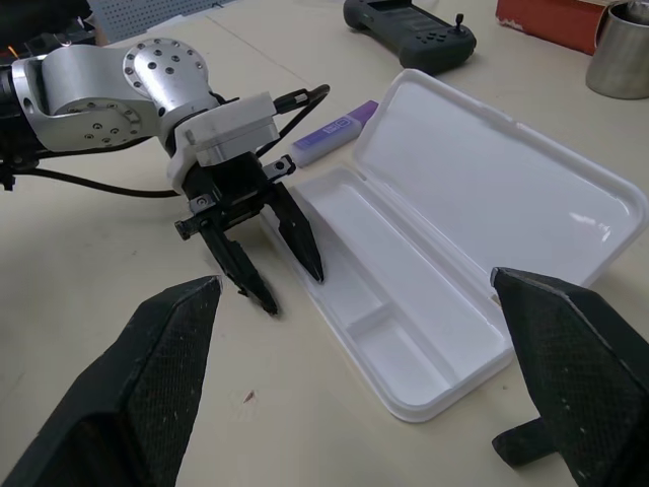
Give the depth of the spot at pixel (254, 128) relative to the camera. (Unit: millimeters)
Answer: about 228 millimeters
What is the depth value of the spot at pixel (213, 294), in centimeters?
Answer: about 9.8 centimeters
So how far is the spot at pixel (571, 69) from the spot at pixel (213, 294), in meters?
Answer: about 0.510 meters
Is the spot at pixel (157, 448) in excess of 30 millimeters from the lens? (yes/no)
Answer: yes
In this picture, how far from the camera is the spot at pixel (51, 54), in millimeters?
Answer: about 251 millimeters
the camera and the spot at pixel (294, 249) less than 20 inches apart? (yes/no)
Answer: yes
